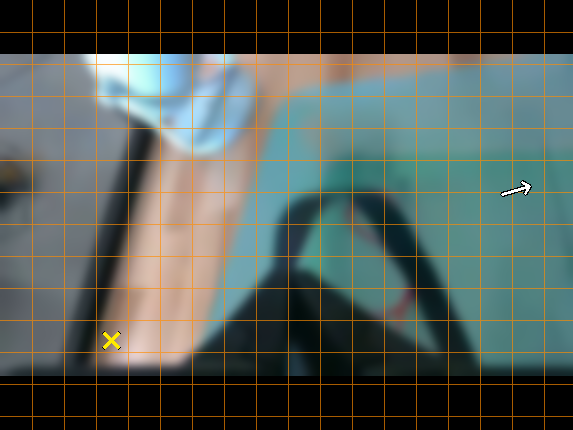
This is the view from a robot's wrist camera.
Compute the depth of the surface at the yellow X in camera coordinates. about 33.3cm
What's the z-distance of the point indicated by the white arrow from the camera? about 23.4cm
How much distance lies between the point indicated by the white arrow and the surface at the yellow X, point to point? about 33.8cm
